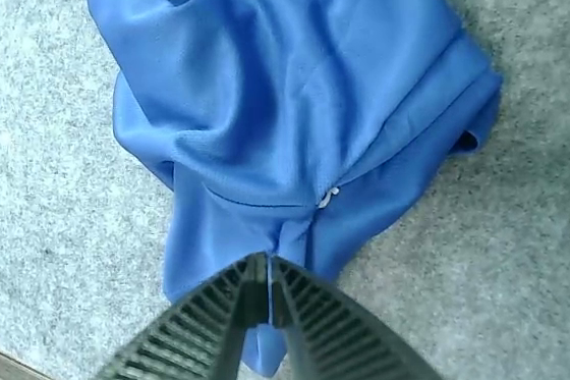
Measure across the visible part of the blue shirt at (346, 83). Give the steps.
Actual span ≈ 16.0 cm
Edges: (114, 134), (484, 53)
Apparent span = √((484 − 114)² + (134 − 53)²) = 379 px
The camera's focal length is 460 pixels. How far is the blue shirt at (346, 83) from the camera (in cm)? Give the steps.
Distance from the camera = focal length × actual span / apparent span = 460 × 16.0 / 379 = 19.4 cm
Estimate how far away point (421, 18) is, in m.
0.177
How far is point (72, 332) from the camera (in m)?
0.284
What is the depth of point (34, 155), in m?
0.293
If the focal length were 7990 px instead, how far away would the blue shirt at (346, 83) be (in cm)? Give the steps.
Distance from the camera = focal length × actual span / apparent span = 7990 × 16.0 / 379 = 337.3 cm
